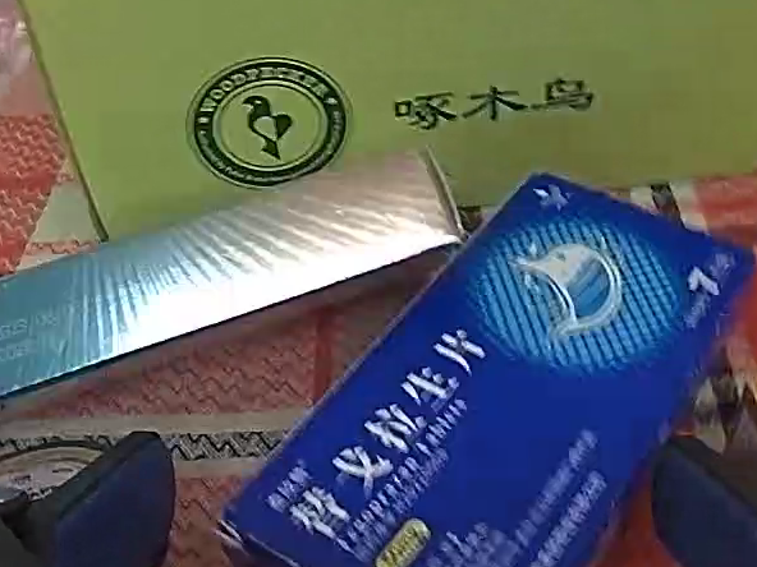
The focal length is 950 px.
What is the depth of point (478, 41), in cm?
19.9
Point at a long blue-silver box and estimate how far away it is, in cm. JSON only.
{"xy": [251, 268], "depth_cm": 17.9}
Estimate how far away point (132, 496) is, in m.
0.121
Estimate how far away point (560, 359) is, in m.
0.159
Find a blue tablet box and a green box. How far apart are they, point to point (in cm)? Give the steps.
Blue tablet box: at (436, 511), depth ≈ 14.0 cm
Green box: at (678, 14), depth ≈ 20.0 cm
Offset across the image ≈ 10.5 cm
Depth offset = 20.0 - 14.0 = 6.0 cm
Total distance = √(offset across the image² + depth offset²) = √(10.5² + 6.0²) = 12.1 cm
